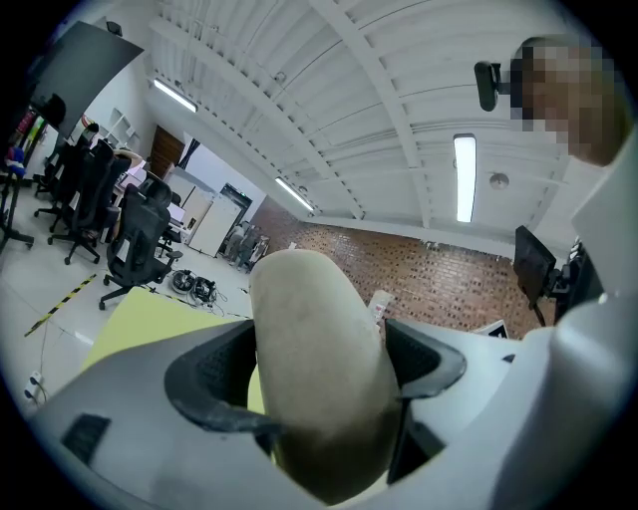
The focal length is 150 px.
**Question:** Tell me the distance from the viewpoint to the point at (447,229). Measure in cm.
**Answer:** approx. 206.6 centimetres

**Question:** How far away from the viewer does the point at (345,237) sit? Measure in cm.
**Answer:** approx. 347.0 centimetres

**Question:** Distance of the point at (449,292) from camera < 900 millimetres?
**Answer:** no

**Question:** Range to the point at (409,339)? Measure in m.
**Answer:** approx. 0.078 metres

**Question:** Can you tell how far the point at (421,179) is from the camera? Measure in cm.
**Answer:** approx. 167.9 centimetres

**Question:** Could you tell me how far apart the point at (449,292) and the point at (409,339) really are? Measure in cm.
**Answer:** approx. 250.4 centimetres

